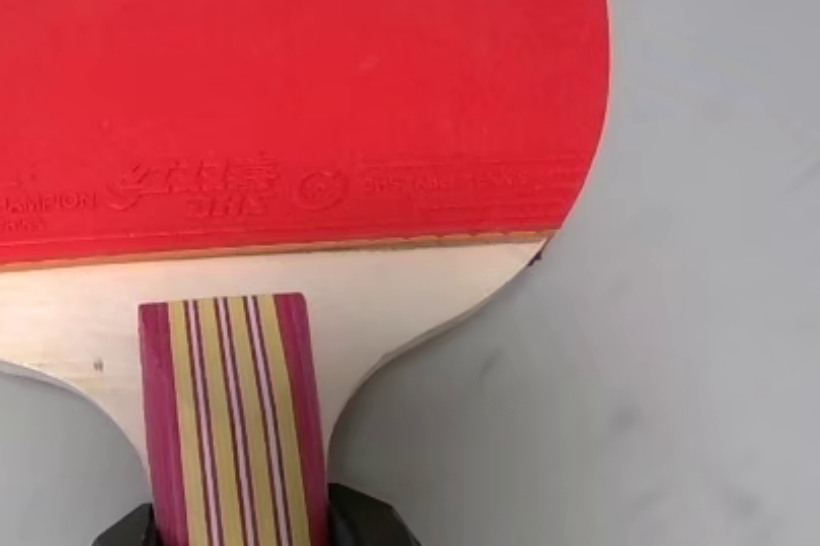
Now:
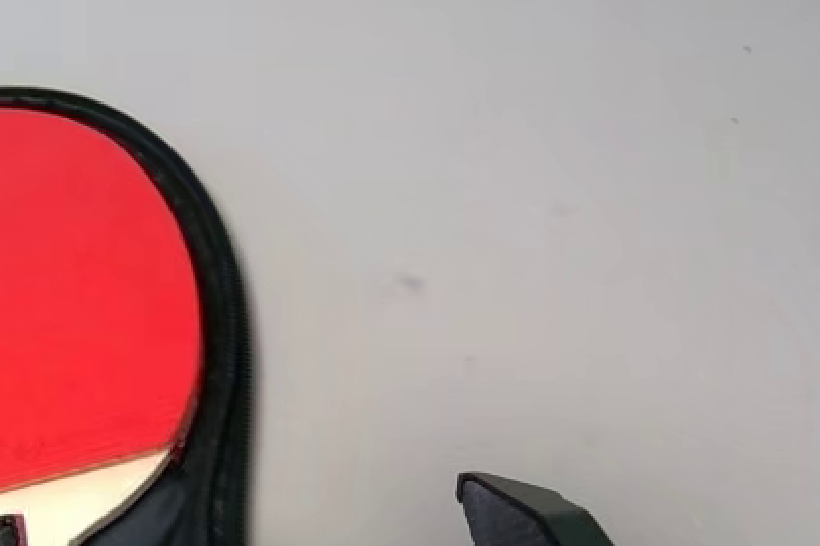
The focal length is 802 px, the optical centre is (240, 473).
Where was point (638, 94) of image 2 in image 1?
out of view
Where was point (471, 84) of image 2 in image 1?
out of view
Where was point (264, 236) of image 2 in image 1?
out of view
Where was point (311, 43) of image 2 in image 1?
out of view
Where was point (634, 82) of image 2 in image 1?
out of view
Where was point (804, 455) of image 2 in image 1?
out of view
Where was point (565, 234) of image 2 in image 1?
out of view
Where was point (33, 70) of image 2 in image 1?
out of view
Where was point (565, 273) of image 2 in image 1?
out of view
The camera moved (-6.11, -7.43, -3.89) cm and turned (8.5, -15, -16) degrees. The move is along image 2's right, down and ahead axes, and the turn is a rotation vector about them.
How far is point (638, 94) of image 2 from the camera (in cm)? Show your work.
Match in image 1: out of view, so can't triangulate
Depth ≈ 24.1 cm
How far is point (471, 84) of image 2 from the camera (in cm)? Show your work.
Match in image 1: out of view, so can't triangulate
Depth ≈ 24.5 cm
